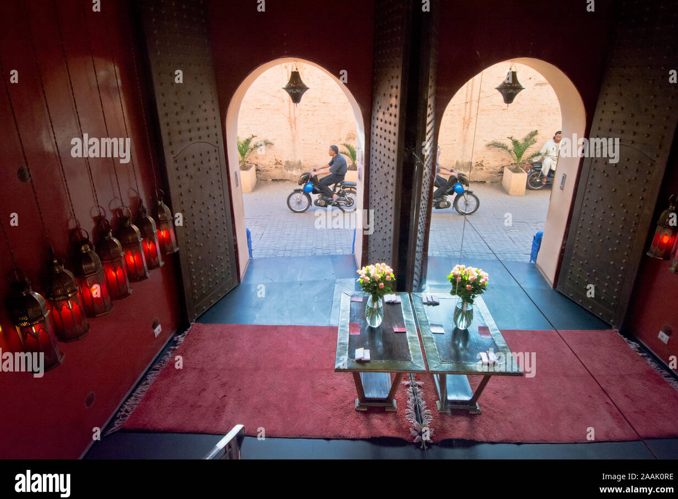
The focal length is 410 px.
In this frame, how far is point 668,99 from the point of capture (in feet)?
17.3

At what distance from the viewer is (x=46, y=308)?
2988 mm

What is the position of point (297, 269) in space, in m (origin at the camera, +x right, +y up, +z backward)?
(-0.87, -0.41, -8.61)

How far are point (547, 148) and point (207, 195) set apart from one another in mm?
12983

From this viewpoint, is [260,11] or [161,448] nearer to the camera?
[161,448]

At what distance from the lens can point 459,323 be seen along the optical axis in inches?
202

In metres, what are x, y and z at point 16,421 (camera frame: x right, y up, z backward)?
(-2.58, -1.38, -3.34)

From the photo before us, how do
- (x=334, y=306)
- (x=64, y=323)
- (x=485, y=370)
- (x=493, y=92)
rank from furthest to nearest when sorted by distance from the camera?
(x=493, y=92), (x=334, y=306), (x=485, y=370), (x=64, y=323)

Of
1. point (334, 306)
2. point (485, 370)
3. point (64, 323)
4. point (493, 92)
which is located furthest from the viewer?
point (493, 92)

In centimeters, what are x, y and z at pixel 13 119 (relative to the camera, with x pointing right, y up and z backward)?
(-256, 102, -327)

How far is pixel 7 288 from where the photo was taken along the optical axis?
3.21m

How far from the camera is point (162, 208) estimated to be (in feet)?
17.1

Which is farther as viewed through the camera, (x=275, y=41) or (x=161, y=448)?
(x=275, y=41)

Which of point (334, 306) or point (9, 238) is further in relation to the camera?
point (334, 306)

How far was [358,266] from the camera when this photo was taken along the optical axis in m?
8.54

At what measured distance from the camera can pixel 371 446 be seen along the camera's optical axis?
14.9ft

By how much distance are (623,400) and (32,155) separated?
690 centimetres

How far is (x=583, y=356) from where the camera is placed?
19.4 ft

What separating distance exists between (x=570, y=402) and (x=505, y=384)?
2.53 feet

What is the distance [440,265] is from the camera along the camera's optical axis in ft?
28.7

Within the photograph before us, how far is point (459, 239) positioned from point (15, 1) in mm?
9134

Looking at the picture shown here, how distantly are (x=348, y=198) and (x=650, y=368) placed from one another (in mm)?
8517

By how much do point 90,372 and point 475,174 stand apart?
48.4ft
